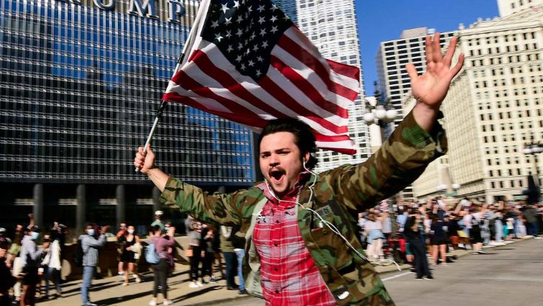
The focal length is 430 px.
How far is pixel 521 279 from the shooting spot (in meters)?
11.2

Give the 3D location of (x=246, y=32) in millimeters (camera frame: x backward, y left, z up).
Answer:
(-4804, 287, 1331)

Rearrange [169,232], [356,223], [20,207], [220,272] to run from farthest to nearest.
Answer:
1. [20,207]
2. [220,272]
3. [169,232]
4. [356,223]

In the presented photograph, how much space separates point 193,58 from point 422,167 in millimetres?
3141

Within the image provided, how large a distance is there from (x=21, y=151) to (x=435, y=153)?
7769cm

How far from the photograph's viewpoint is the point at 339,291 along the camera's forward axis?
2.08m

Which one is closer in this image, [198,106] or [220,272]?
[198,106]

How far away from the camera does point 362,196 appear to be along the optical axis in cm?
208

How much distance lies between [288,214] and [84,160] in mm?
78460

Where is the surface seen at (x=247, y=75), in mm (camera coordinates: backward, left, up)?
(-4756, 269, 847)

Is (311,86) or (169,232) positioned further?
(169,232)

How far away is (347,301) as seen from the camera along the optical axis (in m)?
2.06

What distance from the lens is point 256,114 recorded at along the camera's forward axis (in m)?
4.80

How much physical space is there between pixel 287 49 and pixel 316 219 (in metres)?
3.10

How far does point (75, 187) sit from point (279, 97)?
76.2 metres

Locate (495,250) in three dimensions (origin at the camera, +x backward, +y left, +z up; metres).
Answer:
(-20.15, -10.08, -4.44)

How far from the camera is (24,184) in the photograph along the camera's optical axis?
67.5 m

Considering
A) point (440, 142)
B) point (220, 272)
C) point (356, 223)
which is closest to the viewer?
point (440, 142)

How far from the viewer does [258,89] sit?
4729mm

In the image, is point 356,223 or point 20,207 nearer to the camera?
point 356,223

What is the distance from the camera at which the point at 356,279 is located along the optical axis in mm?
2107

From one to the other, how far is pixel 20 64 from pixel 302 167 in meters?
81.4

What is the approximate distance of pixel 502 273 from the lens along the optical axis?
12480mm
